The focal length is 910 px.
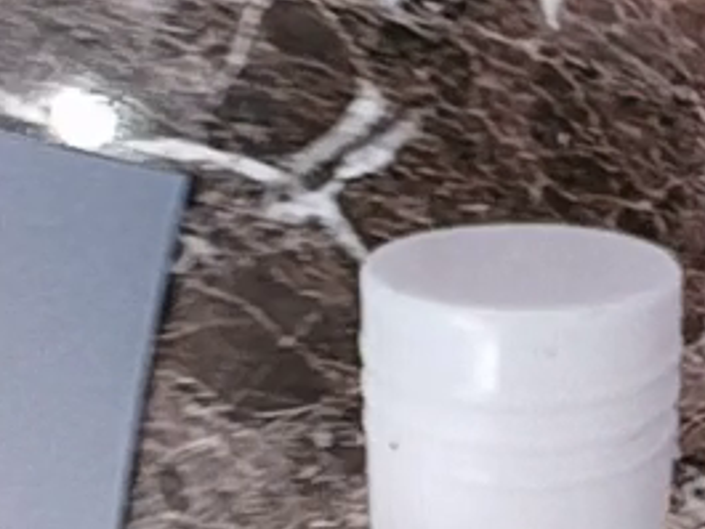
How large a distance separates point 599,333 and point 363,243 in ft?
0.393

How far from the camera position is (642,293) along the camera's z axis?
0.057m

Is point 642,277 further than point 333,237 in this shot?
No

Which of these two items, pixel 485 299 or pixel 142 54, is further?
pixel 142 54

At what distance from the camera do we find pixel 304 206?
17.6 centimetres

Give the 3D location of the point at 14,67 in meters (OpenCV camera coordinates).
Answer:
(-0.075, -0.041, 0.189)

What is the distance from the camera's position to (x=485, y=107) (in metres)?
0.170

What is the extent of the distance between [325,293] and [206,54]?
5.4 centimetres

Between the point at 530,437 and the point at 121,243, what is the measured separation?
138 mm

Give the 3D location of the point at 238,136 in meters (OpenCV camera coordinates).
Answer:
(-0.023, -0.025, 0.179)

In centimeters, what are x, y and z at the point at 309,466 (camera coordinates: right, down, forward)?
(-0.9, 3.9, 17.5)

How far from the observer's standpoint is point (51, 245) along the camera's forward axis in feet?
0.603

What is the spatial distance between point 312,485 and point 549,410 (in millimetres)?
126

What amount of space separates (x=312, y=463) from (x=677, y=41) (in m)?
0.108

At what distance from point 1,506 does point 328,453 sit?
0.074m

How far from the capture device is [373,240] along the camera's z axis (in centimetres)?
17.4

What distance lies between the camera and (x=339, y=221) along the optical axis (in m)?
0.175

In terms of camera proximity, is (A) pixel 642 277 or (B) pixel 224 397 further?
(B) pixel 224 397

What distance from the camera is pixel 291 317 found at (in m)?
0.176

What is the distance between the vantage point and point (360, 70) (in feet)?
0.574

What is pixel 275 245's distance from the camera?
177mm
